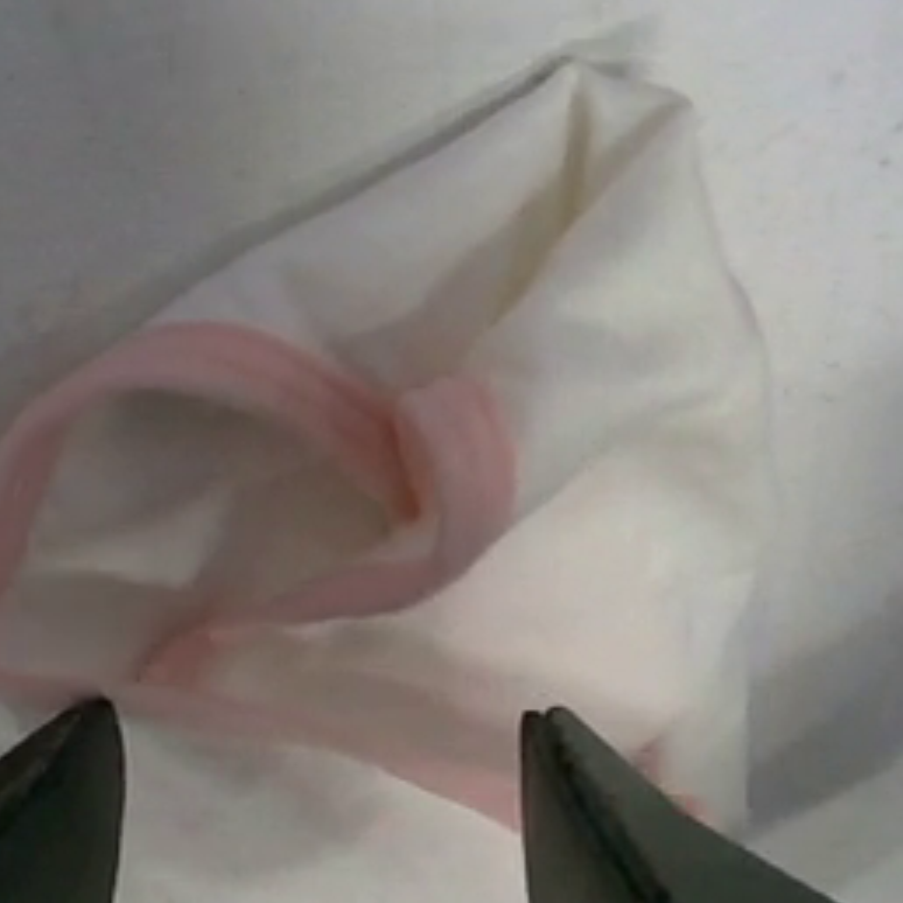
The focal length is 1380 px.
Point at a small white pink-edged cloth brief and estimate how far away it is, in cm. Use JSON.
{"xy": [421, 484], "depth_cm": 15.5}
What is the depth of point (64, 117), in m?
0.12
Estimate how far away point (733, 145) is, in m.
0.17
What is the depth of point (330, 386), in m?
0.15
